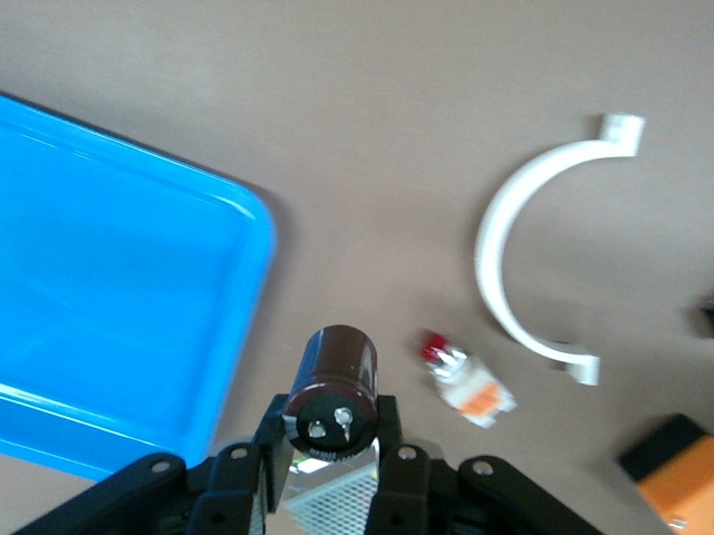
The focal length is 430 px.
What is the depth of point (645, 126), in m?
0.305
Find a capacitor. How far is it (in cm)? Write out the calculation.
Location: (333, 390)
Endpoints: (289, 394), (377, 391)
Span in the image = √((377 − 289)² + (394 − 391)²) = 88 px
Actual span ≈ 2.8 cm
Depth = focal length × actual span / span in the image = 430 × 2.8 / 88 = 13.7 cm
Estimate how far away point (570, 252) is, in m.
0.329
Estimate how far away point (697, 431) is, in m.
0.344
